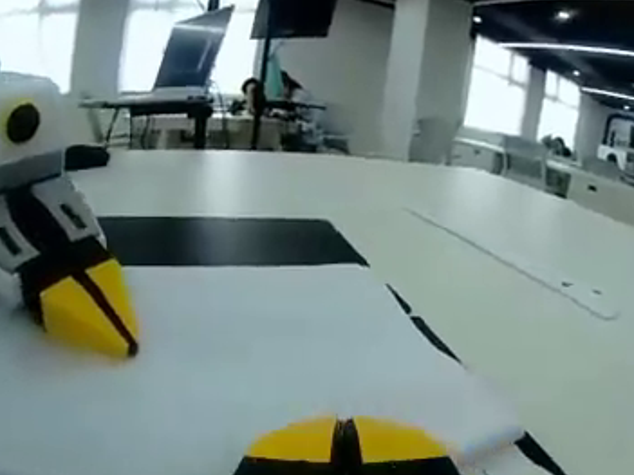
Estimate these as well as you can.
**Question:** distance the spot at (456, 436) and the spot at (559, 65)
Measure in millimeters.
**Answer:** 6940 mm

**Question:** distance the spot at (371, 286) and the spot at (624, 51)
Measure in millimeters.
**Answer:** 5918 mm

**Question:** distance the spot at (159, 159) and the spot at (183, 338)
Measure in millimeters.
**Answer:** 542 mm

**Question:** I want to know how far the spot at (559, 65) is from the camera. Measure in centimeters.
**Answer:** 498 cm

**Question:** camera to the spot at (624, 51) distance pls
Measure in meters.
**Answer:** 3.52 m

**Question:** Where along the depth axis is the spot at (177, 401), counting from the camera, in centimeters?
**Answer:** 14 cm

